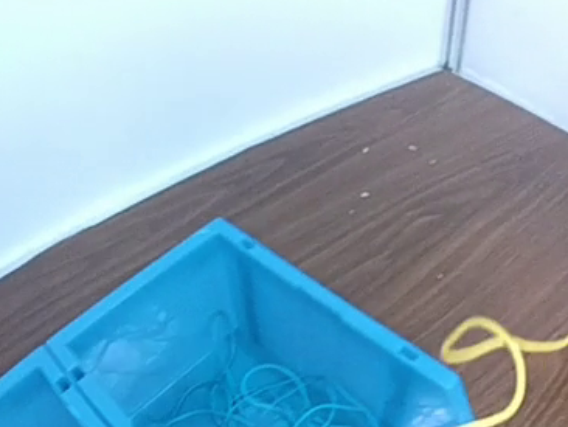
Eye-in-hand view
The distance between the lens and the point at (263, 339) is 15.9 in.
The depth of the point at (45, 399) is 11.8 in.
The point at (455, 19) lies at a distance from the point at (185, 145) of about 19.1 in.
